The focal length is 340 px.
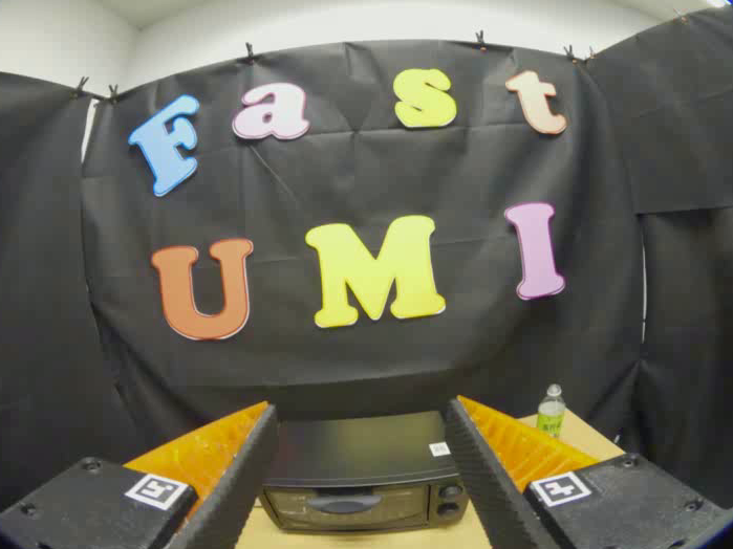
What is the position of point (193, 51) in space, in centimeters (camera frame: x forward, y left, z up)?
(84.0, 63.6, 94.3)

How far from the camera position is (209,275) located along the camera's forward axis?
841 millimetres

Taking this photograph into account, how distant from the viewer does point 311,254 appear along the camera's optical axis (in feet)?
2.829

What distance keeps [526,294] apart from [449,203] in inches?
14.17

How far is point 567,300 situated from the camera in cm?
87.2

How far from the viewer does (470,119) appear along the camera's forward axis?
0.873 m

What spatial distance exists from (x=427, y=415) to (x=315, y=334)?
1.234 feet

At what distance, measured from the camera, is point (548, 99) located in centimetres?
87.2

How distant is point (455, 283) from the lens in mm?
871

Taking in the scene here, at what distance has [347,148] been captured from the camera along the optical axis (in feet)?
2.847

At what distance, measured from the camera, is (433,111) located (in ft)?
2.828

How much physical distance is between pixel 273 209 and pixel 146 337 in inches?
21.99

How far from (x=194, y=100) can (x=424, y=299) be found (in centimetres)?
100.6

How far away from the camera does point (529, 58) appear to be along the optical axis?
0.866 m

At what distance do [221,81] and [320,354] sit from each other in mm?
1029

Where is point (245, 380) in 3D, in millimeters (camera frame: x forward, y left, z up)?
(820, 321, -326)

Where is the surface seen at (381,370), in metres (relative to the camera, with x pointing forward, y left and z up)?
(0.841, -0.038, -0.284)

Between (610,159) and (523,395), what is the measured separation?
93.7 cm
